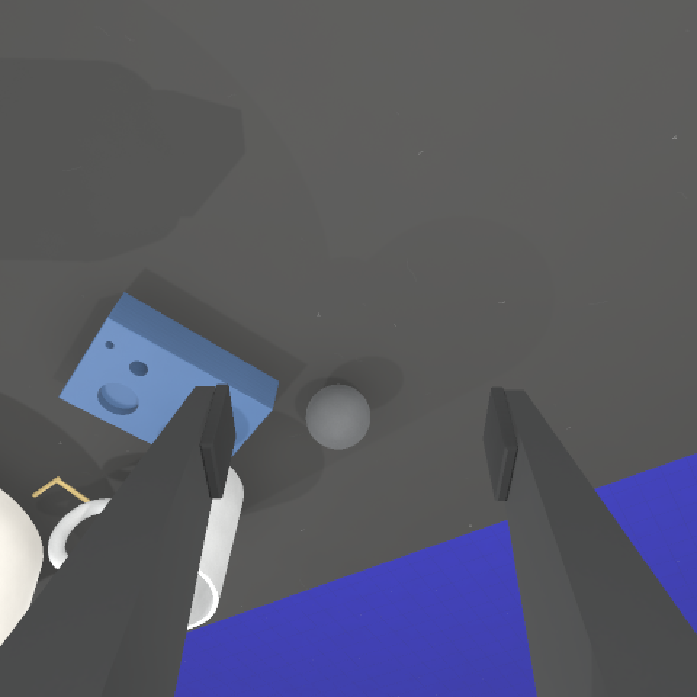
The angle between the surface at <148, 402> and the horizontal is 0 deg.
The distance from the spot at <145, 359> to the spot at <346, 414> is 119 millimeters.
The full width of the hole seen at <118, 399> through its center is 24 millimeters.
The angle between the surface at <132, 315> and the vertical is 0 deg.
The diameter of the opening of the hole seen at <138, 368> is 11 millimeters.
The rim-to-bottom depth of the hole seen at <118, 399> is 6 millimeters.
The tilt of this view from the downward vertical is 34 deg.
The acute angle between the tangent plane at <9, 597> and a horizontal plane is 83 deg.
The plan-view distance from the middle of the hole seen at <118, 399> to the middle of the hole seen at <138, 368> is 28 millimeters.
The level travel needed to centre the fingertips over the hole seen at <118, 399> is 221 millimeters.
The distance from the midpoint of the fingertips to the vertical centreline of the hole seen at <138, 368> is 193 millimeters.
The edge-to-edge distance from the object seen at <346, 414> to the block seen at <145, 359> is 20 millimeters.
